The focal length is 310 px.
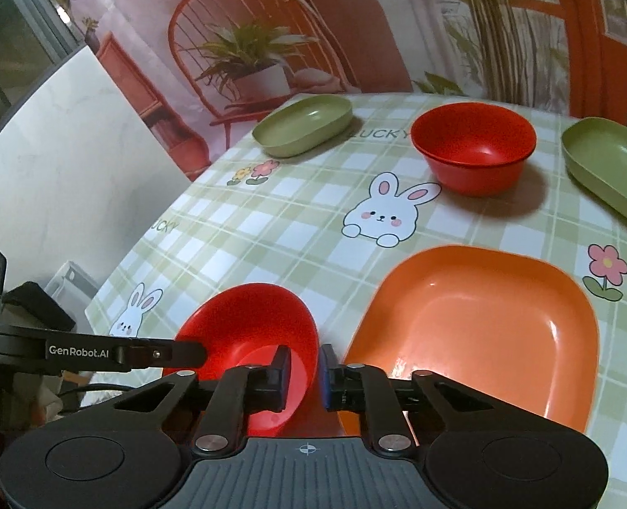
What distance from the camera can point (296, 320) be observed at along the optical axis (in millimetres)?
182

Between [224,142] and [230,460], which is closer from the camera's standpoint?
[230,460]

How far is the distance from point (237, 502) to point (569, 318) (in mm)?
206

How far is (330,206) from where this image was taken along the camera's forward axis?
321 mm

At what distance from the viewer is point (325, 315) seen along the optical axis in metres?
0.239

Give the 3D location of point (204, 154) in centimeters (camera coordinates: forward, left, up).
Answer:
(93.7, 34.8, 32.9)

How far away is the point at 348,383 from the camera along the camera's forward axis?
0.312 ft

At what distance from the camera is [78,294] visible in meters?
1.033

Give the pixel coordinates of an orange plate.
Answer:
[485,321]

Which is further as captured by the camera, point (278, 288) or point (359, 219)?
point (359, 219)

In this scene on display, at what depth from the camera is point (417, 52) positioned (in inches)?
16.53

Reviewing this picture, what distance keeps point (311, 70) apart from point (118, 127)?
803 mm

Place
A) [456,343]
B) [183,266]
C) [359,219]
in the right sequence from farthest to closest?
[183,266]
[359,219]
[456,343]

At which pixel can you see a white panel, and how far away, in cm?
(60, 163), 85.2 cm

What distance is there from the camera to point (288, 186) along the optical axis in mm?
374

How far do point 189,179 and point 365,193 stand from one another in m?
0.948

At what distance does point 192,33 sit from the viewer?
0.534 meters

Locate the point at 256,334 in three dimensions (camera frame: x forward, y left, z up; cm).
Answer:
(20.8, 3.9, -5.5)

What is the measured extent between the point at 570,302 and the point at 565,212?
110 millimetres
